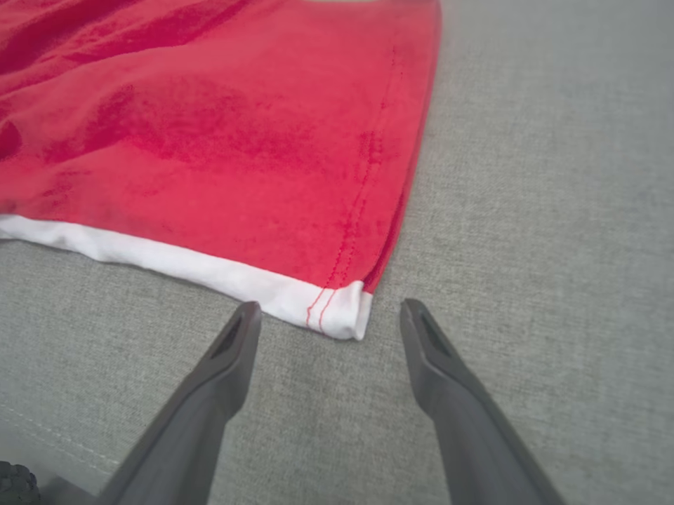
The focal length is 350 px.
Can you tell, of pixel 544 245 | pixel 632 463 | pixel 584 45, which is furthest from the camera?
pixel 584 45

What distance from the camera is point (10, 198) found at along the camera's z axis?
14.9 centimetres

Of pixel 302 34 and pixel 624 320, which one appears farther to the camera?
pixel 302 34

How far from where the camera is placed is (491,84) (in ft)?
0.469

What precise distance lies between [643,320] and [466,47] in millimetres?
128

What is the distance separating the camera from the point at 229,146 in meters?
0.142

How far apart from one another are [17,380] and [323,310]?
131 millimetres

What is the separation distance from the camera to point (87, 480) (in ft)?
0.378

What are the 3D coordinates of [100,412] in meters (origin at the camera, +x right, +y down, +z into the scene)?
(-0.084, 0.057, 0.118)

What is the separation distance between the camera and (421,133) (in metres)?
0.137

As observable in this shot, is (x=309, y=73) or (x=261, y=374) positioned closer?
(x=261, y=374)

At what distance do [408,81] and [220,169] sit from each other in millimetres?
87

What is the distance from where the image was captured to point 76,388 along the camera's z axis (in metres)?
0.124

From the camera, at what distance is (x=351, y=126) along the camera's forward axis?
0.139 metres

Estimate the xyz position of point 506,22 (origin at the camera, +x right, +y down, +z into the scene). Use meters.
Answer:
(0.078, -0.107, 0.159)

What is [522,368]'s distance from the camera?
101 mm

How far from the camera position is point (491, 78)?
0.144m

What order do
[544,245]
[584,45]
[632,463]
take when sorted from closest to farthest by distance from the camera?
1. [632,463]
2. [544,245]
3. [584,45]

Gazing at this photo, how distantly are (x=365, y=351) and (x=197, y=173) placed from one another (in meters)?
0.098

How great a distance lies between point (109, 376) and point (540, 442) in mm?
141

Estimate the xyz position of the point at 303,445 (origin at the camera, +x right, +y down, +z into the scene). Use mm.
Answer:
(-10, 57, 102)

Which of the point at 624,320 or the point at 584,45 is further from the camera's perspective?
the point at 584,45

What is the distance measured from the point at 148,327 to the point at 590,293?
0.489 feet
